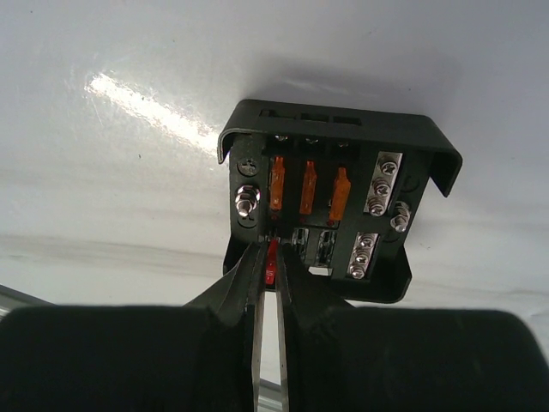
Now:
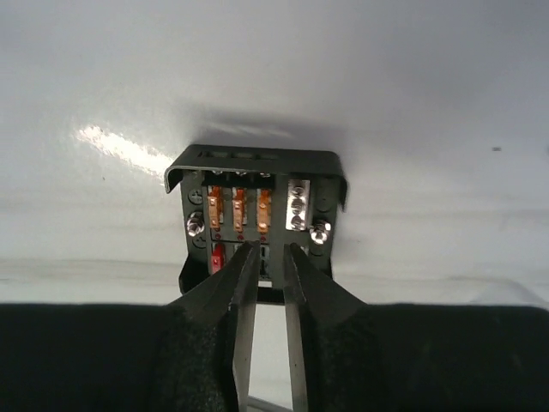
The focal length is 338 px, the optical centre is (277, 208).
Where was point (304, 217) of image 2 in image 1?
[387, 199]
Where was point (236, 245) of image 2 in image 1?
[295, 229]
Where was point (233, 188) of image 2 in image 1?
[302, 160]
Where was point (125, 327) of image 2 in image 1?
on the gripper
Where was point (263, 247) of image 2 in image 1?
[327, 232]
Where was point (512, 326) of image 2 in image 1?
on the gripper
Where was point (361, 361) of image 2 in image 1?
on the gripper
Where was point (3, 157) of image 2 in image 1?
[6, 113]
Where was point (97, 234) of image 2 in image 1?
[122, 208]
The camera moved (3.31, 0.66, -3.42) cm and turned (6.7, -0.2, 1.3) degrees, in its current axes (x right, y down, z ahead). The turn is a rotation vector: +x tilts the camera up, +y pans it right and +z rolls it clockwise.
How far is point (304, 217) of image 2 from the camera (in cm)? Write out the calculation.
In image 1: (387, 199)
Lens distortion: small
Corrected for the turn = (387, 199) rotated by (-6.7, 0.2, -1.3) degrees = (389, 236)
Disparity in x = 389 - 304 = 85 px
Pixels from centre = 389 - 277 = 112 px
Depth = (focal length × move right - pixels from centre × move ahead) / disparity = (338 × 3.31 - 112 × (-3.42)) / 85 = (1118.78 - (-383.04)) / 85 = 1501.82 / 85 = 17.7 cm
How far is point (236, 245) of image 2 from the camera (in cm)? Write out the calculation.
In image 1: (295, 229)
Lens distortion: small
Corrected for the turn = (295, 229) rotated by (-6.7, 0.2, -1.3) degrees = (297, 269)
Disparity in x = 297 - 236 = 61 px
Pixels from centre = 297 - 277 = 20 px
Depth = (focal length × move right - pixels from centre × move ahead) / disparity = (338 × 3.31 - 20 × (-3.42)) / 61 = (1118.78 - (-68.4)) / 61 = 1187.18 / 61 = 19.5 cm
